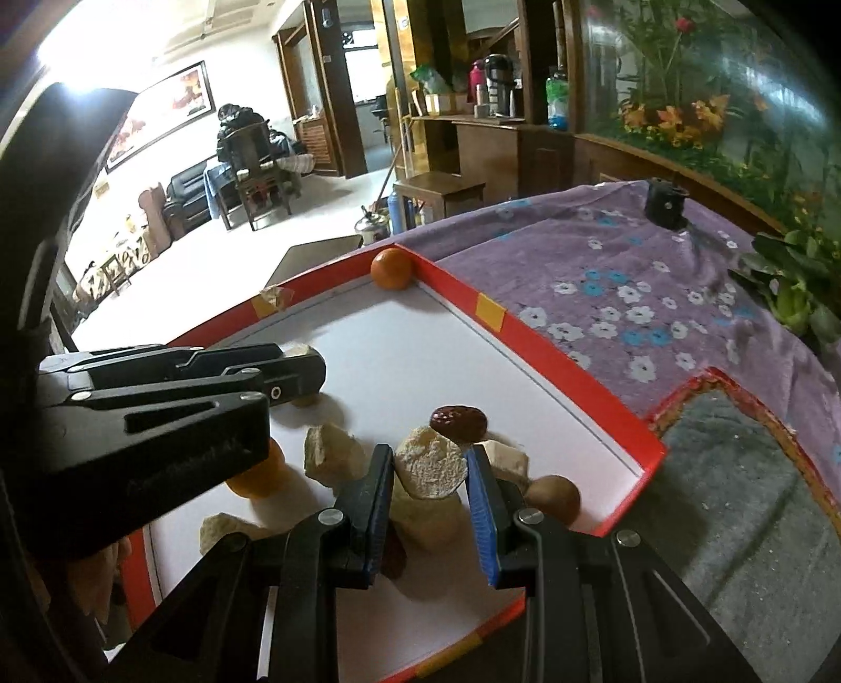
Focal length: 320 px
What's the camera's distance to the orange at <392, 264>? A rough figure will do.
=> 24 centimetres
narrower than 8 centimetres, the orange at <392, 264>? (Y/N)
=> Y
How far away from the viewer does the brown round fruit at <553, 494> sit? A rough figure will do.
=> 12 centimetres
